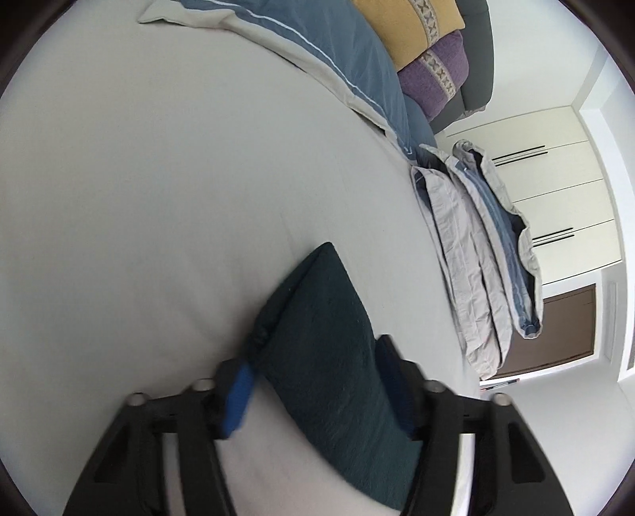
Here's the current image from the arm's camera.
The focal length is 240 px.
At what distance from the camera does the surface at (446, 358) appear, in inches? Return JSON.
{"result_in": 18.6}
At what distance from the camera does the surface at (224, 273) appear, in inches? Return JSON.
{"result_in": 4.4}
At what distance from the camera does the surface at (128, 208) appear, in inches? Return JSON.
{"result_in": 3.0}
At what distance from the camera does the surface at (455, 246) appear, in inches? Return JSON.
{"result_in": 22.4}
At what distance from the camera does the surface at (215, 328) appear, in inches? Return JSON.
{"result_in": 4.0}
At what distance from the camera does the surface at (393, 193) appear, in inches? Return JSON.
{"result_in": 15.1}
